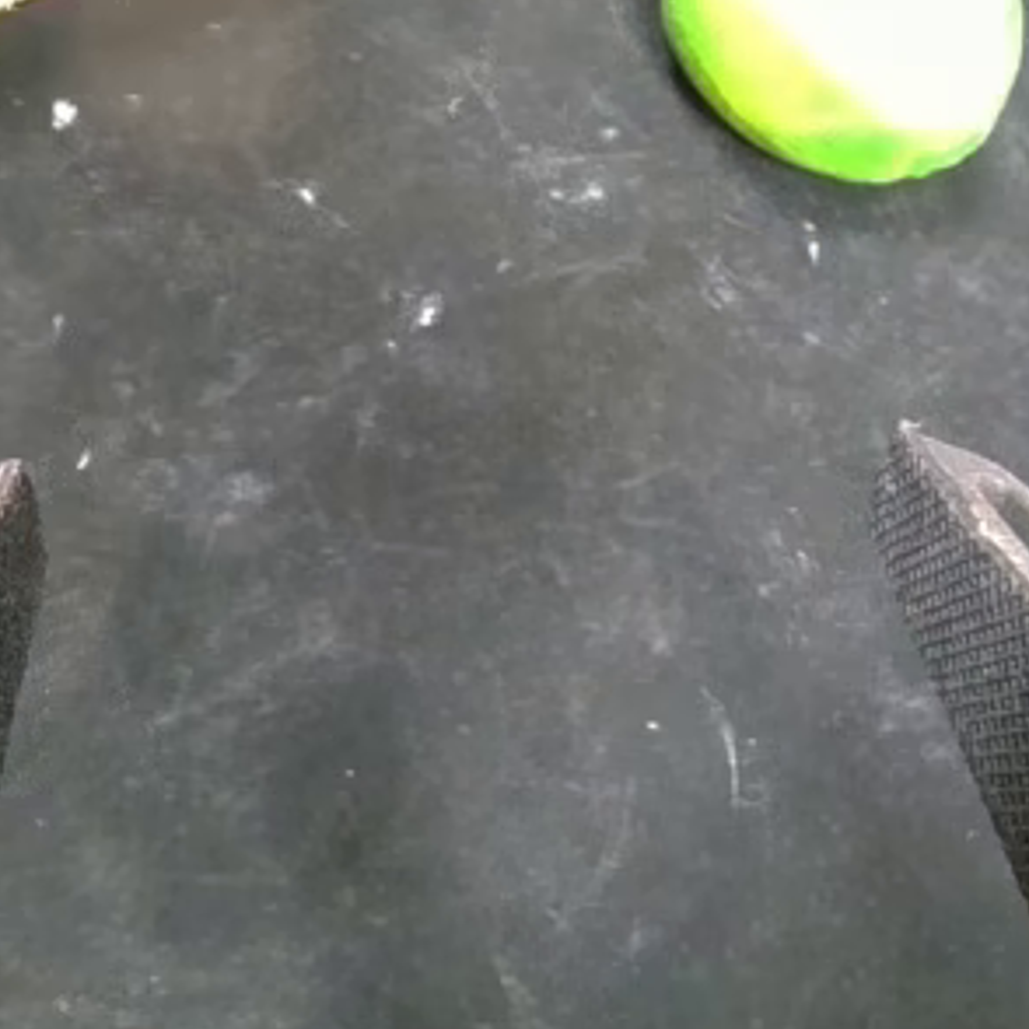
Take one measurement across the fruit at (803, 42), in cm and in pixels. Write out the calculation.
True span ≈ 7.5 cm
Edges: (666, 42), (1023, 42)
Apparent span = 1023 - 666 = 357 px
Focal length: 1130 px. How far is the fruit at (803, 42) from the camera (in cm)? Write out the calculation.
Distance = focal length * true span / apparent span = 1130 * 7.5 / 357 = 23.7 cm
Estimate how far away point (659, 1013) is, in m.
0.226
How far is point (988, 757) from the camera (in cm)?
9.9
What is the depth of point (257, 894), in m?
0.219
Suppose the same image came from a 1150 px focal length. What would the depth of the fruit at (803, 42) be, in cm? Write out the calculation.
Distance = focal length * true span / apparent span = 1150 * 7.5 / 357 = 24.2 cm
